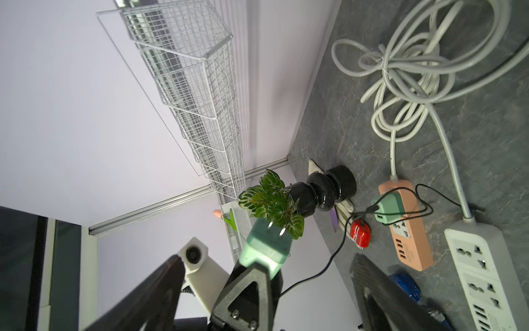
Query: Forward gap along the tool axis between gripper tips and the green power adapter at column 390, row 205? Reply in plain English.
Result: 20.3 centimetres in the pointing direction.
Query: The green power adapter at column 390, row 205 on the left side of the tool?
Result: no
Query: Which way should I jog the tool to line it up with the white power strip, left or right? Reply in plain English.
Result: Right, judging by the image.
Query: Determine if the end effector, advanced 6 centimetres along its pointing direction, would still be short of the white power strip.
Result: yes
